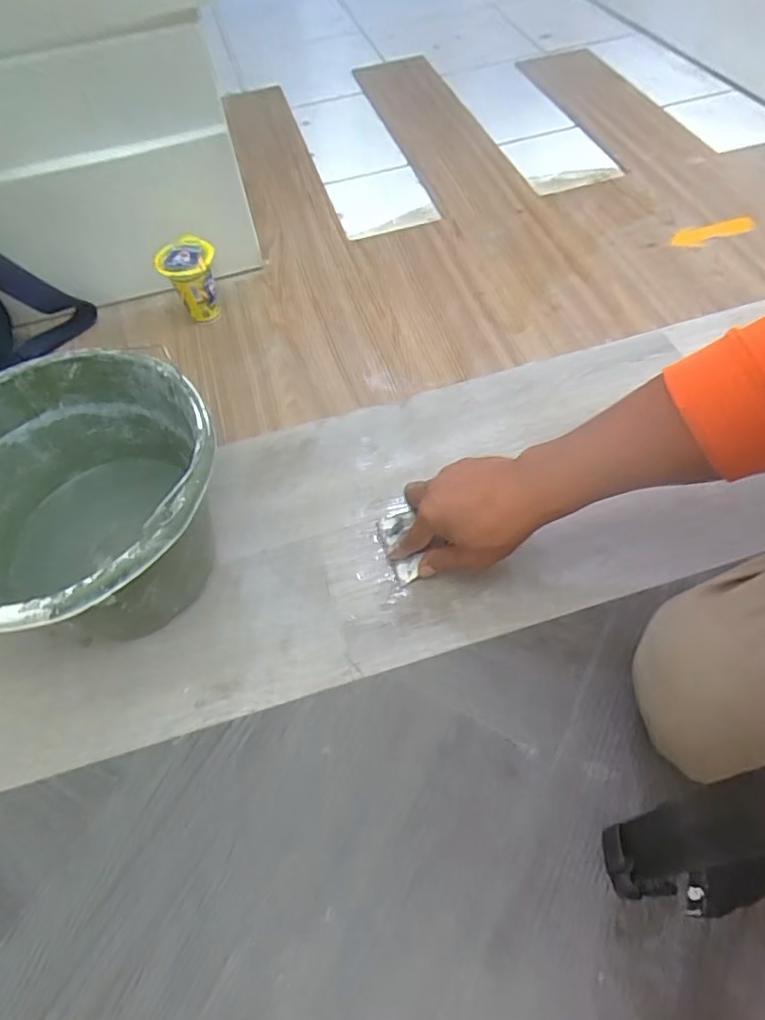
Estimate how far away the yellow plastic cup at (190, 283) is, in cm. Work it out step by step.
Endpoints: (195, 236), (195, 321)
Physical size ≈ 11.0 cm
Size in the image = 321 - 236 = 85 px
Focal length ≈ 580 px
Depth = focal length · physical size / size in the image = 580 · 11.0 / 85 = 75.1 cm
